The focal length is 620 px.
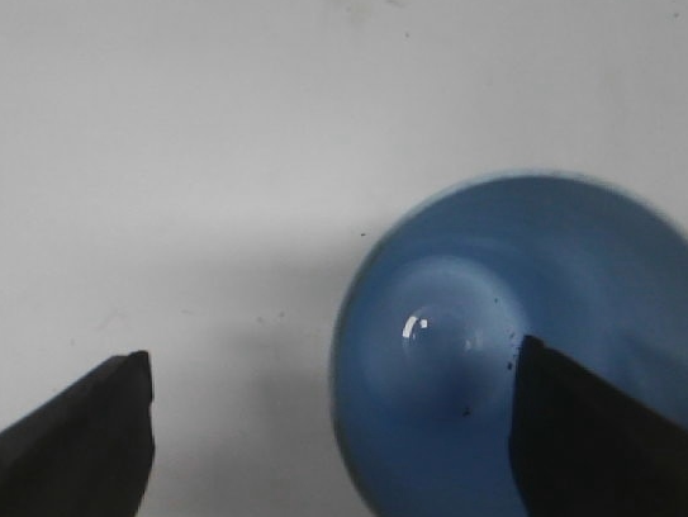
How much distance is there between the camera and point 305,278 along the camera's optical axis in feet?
0.630

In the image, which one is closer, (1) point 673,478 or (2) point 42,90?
(1) point 673,478

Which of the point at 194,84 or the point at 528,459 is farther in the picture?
the point at 194,84

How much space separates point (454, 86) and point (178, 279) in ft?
0.348

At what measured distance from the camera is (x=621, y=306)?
0.476ft

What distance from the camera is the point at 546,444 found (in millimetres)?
100

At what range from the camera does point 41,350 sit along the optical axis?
7.28 inches

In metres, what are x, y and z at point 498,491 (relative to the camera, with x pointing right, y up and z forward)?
(0.036, -0.055, 0.149)

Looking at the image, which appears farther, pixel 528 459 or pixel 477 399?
pixel 477 399

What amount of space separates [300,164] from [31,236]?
8.4cm

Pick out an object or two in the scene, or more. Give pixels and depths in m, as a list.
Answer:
- cup [445,340]: 0.193 m

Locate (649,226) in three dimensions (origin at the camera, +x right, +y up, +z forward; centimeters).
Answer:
(5.9, 0.6, 12.1)

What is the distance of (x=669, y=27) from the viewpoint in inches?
8.05

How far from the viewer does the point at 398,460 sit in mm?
154

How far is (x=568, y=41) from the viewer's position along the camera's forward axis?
7.96 inches

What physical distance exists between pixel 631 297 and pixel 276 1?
0.137 meters

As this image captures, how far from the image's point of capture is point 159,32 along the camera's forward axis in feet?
0.637

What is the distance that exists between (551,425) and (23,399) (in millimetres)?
153
